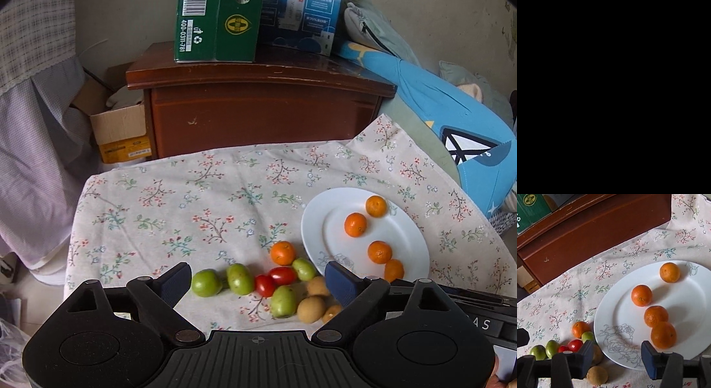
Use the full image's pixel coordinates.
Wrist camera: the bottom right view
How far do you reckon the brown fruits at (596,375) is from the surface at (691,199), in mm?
375 mm
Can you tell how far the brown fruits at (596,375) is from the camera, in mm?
209 mm
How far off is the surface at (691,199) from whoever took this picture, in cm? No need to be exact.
32 cm
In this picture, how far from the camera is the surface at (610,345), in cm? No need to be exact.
24 cm
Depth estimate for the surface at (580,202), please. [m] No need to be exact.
0.36 m
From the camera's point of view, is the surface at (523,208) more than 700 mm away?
no
